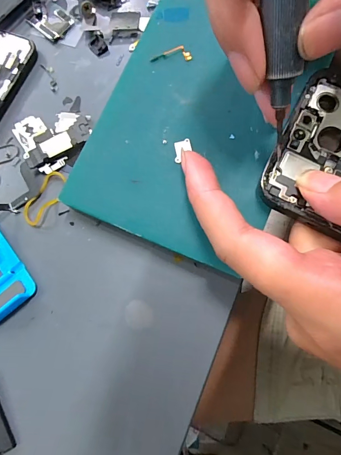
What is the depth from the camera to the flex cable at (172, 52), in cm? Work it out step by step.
Edges: (150, 59), (192, 58)
Actual size across the view ≈ 2.4 cm
Apparent size = √((192 - 150)² + (59 - 58)²) = 42 px
Focal length ≈ 320 px
Depth = focal length · actual size / apparent size = 320 · 2.4 / 42 = 18.3 cm
